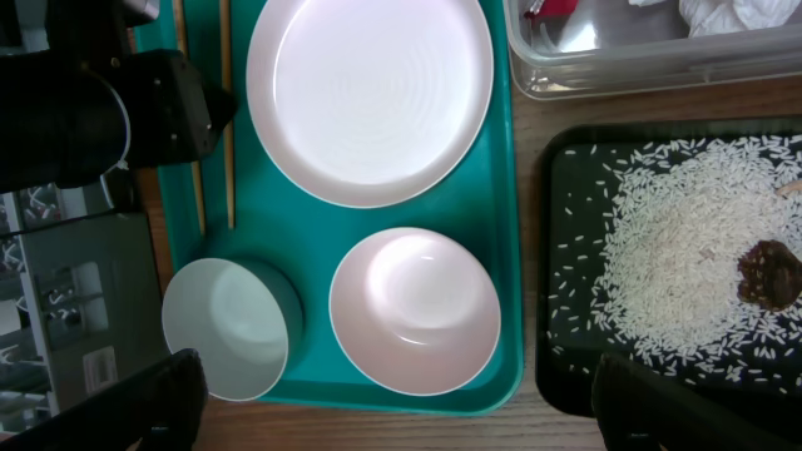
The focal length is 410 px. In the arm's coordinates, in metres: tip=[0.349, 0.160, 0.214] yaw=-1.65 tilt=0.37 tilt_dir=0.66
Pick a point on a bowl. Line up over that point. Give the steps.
Bowl: pixel (414, 298)
Spot straight below the gripper: (473, 227)
Offset right in the picture ≈ -0.042 m
Offset up in the picture ≈ -0.055 m
Picture right, in the arm's axes = (cos(yaw), sin(yaw)) = (cos(-1.65), sin(-1.65)) = (-0.079, -0.997)
Picture up, in the arm's axes = (-sin(yaw), cos(yaw)) = (0.997, -0.079)
Move = offset right * picture right + offset up * picture up = -0.042 * (-0.079, -0.997) + (-0.055) * (0.997, -0.079) = (-0.052, 0.046) m
Target = tip + move = (0.349, 0.160) + (-0.052, 0.046) = (0.297, 0.206) m
Distance to move = sqrt((-0.052)^2 + 0.046^2) = 0.069 m
Lined up to begin with (within 0.02 m)? 0.069 >= 0.02, so no
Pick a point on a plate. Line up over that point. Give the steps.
Plate: pixel (369, 73)
Spot straight below the gripper: (473, 227)
Offset right in the picture ≈ -0.080 m
Offset up in the picture ≈ 0.114 m
Picture right, in the arm's axes = (cos(yaw), sin(yaw)) = (cos(-1.65), sin(-1.65)) = (-0.079, -0.997)
Picture up, in the arm's axes = (-sin(yaw), cos(yaw)) = (0.997, -0.079)
Move = offset right * picture right + offset up * picture up = -0.080 * (-0.079, -0.997) + 0.114 * (0.997, -0.079) = (0.120, 0.071) m
Target = tip + move = (0.349, 0.160) + (0.120, 0.071) = (0.469, 0.231) m
Distance to move = sqrt(0.120^2 + 0.071^2) = 0.139 m
Lined up to begin with (within 0.02 m)? 0.139 >= 0.02, so no
